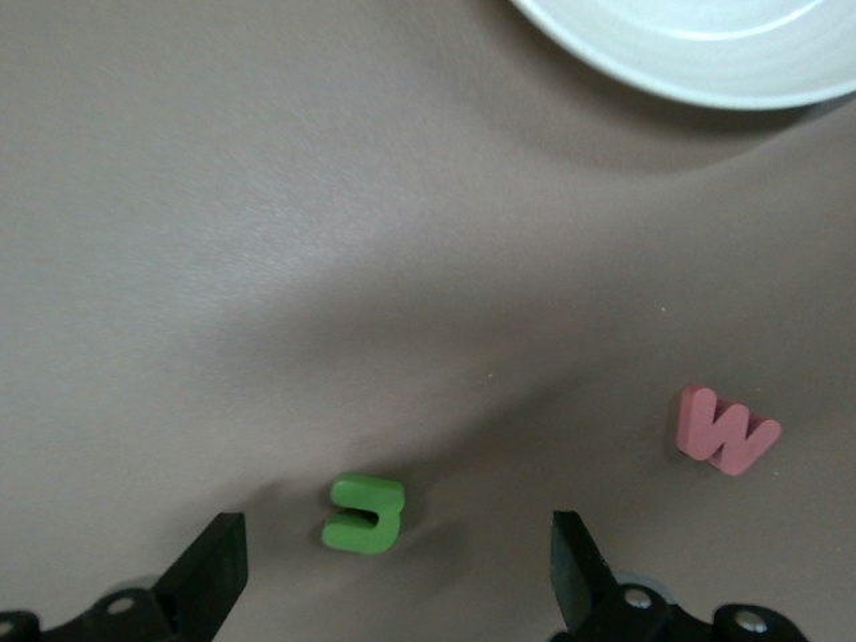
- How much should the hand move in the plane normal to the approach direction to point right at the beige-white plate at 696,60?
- 9.4 cm to the right, 14.6 cm up.
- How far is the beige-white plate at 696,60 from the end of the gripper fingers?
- 17.4 cm.
